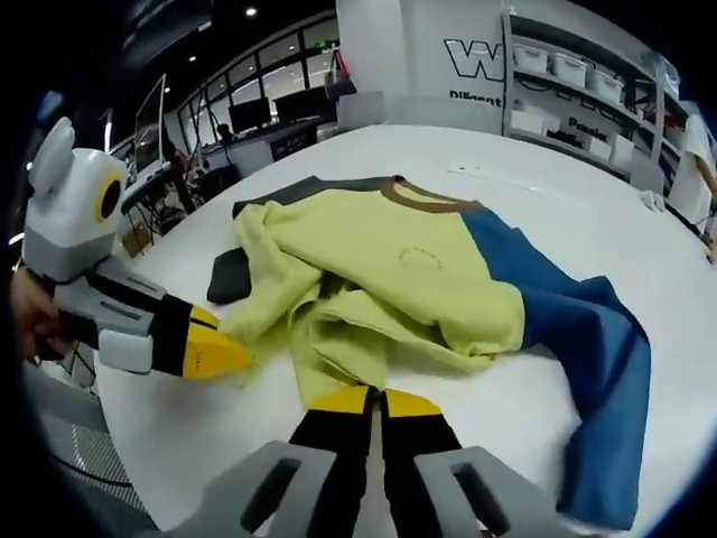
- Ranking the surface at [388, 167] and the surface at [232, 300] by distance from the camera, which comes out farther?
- the surface at [388, 167]
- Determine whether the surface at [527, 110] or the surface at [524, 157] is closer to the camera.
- the surface at [524, 157]
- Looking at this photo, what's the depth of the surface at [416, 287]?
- ~5.4 inches
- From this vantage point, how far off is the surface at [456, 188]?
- ~12.0 inches
